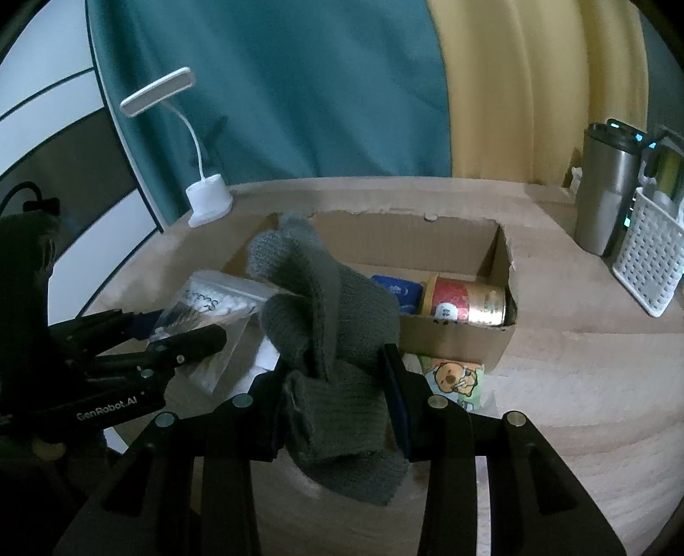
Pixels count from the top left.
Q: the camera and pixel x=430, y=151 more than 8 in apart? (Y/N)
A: Y.
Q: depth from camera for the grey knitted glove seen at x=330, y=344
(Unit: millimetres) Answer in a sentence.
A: The grey knitted glove seen at x=330, y=344 lies at roughly 104 mm from the camera.
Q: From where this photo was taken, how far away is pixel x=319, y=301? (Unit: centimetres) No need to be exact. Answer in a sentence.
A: Measured from the camera, pixel x=319, y=301 is 10 cm away.
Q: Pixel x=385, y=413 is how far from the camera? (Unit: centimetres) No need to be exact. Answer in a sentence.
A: Looking through the camera, pixel x=385, y=413 is about 11 cm away.
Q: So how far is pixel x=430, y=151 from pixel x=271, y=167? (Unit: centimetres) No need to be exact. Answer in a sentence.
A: The actual distance between pixel x=430, y=151 and pixel x=271, y=167 is close to 36 cm.
